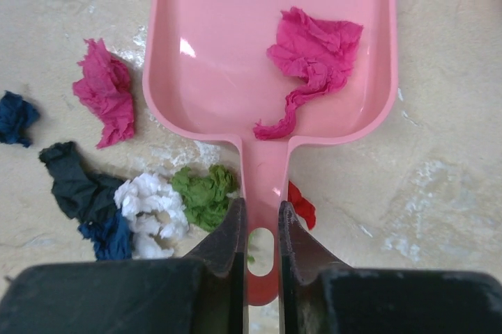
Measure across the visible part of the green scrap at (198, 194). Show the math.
True size ≈ 4.1 cm
Edges: (187, 218), (214, 165)
Size in the image = √((214 − 187)² + (218 − 165)²) = 59 px
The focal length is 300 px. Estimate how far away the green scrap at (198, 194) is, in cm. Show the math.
Depth = focal length × true size ÷ size in the image = 300 × 4.1 ÷ 59 = 20.8 cm
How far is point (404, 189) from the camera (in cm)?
21.4
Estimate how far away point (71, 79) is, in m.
0.212
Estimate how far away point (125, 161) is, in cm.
21.8
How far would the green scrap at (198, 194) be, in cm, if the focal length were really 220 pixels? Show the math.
Depth = focal length × true size ÷ size in the image = 220 × 4.1 ÷ 59 = 15.3 cm
